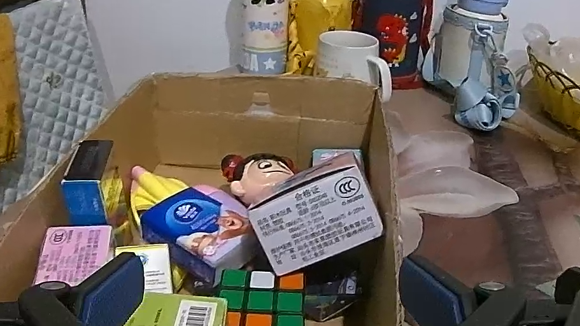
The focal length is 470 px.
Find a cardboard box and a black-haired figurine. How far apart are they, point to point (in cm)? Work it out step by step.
Cardboard box: pixel (174, 125), depth ~ 45.3 cm
Black-haired figurine: pixel (256, 174), depth ~ 37.2 cm
Offset across the image ~ 9.4 cm
Depth offset = 45.3 - 37.2 = 8.1 cm
Straight-line distance = sqrt(offset across the image**2 + depth offset**2) = sqrt(9.4**2 + 8.1**2) = 12.4 cm
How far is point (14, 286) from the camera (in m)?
0.231
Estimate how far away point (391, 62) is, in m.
0.656
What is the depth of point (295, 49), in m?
0.672
